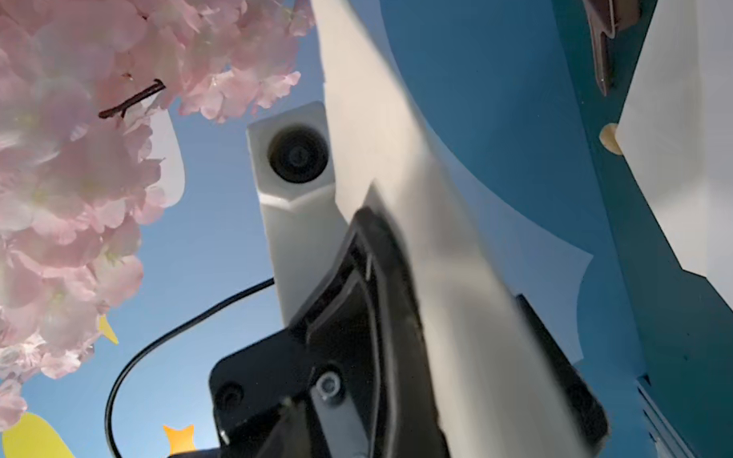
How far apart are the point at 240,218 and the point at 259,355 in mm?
600

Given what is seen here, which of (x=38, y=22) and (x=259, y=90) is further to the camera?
(x=259, y=90)

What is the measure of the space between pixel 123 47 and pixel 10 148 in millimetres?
87

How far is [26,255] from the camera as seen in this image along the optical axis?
0.23 meters

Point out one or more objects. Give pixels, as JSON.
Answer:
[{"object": "sheet", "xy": [463, 358]}]

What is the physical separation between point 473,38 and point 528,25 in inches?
2.66

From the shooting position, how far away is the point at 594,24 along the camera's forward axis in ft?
1.39

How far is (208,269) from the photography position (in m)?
0.76

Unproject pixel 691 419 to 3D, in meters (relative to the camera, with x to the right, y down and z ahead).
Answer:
(0.321, 0.170, 0.541)

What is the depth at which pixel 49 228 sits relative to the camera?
0.725 feet

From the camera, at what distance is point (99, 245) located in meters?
0.26

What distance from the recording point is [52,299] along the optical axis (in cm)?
25.9

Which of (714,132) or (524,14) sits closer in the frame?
(714,132)

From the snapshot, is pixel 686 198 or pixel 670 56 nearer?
pixel 670 56

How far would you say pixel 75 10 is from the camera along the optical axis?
25.5 cm

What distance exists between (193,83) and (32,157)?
0.397ft

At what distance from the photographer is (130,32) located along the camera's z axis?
0.873ft

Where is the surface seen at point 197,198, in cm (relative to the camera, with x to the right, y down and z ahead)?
(-22.4, -4.4, 74.3)
